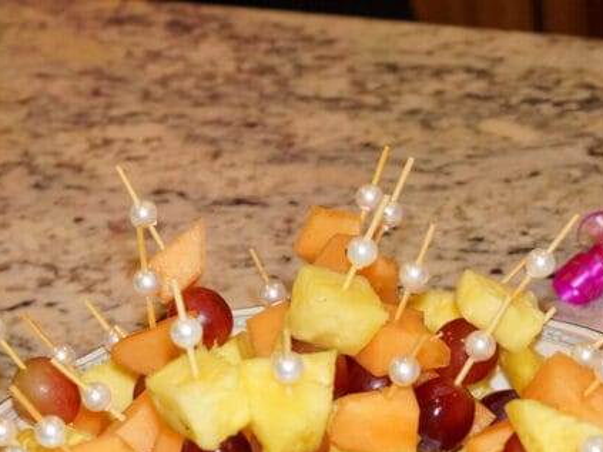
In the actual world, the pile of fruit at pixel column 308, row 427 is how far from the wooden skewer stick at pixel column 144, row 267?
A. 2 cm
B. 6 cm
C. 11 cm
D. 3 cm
C
